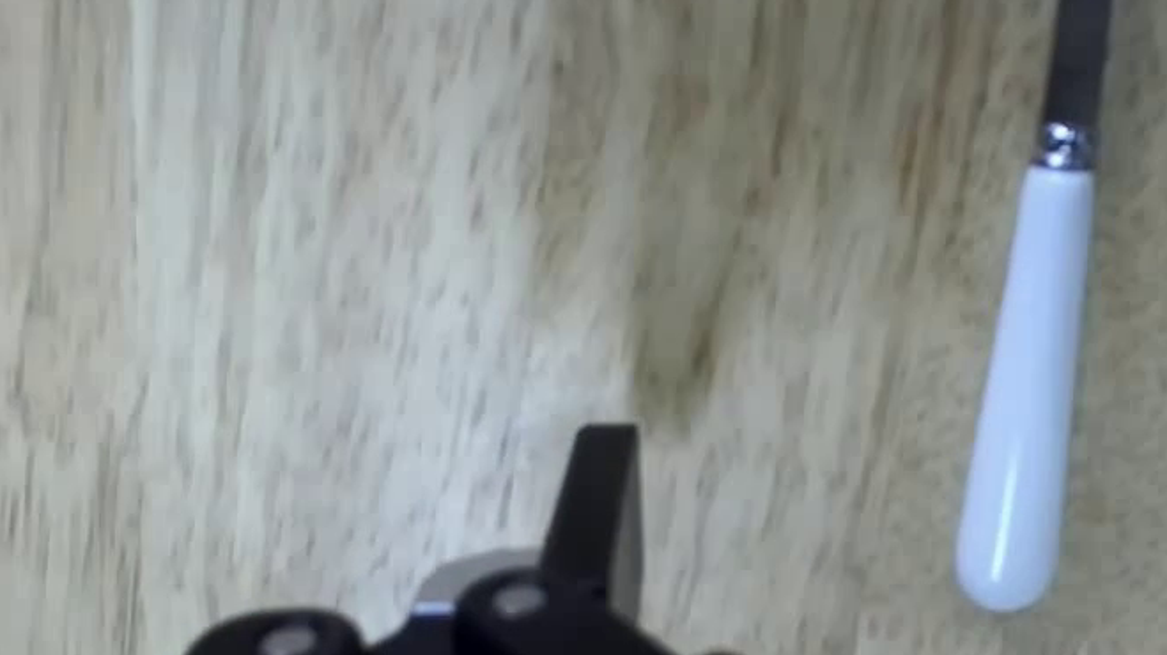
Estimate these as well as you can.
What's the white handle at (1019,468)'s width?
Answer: about 1.1 cm
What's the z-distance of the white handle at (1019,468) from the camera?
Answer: about 16.6 cm
